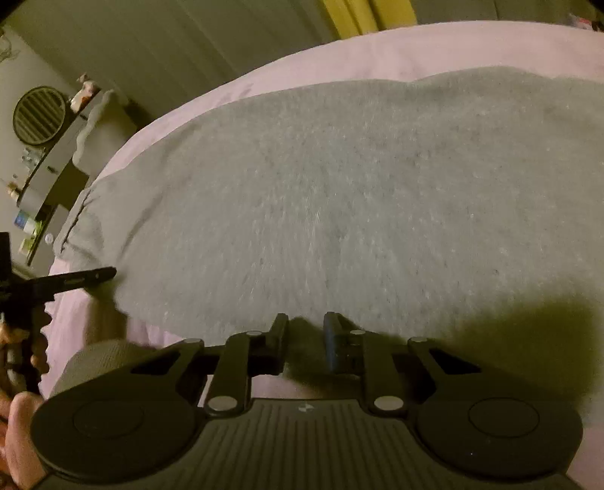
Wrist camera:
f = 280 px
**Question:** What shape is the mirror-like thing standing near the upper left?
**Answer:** Round

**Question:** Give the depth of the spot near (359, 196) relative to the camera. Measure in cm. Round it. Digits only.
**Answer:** 15

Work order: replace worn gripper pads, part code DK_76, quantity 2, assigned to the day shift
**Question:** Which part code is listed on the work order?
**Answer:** DK_76

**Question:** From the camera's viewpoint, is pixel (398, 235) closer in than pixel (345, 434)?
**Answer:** No.

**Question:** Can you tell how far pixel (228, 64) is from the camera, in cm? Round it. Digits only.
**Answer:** 107

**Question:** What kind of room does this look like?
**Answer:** It looks like a bedroom.

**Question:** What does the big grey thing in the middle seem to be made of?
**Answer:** Soft fabric

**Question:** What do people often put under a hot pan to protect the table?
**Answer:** A trivet

